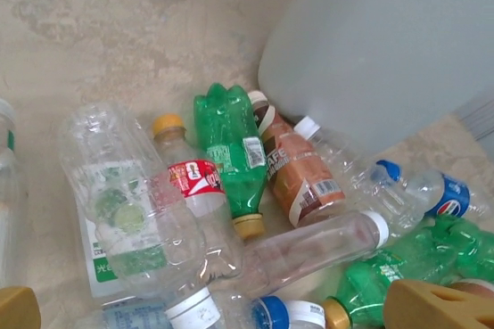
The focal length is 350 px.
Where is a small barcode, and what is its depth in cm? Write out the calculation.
Position in the image: (253, 146)
Edge pixels: (250, 137), (258, 166)
Size in pixels = √((258 − 250)² + (166 − 137)²) = 30 px
Real size ≈ 3.1 cm
Distance from the camera = focal length × real size ÷ size in pixels = 350 × 3.1 ÷ 30 = 36.2 cm
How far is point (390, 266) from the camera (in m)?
0.33
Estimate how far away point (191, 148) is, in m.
0.31
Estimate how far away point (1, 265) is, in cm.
20.4
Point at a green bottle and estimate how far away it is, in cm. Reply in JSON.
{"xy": [225, 124], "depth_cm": 35.3}
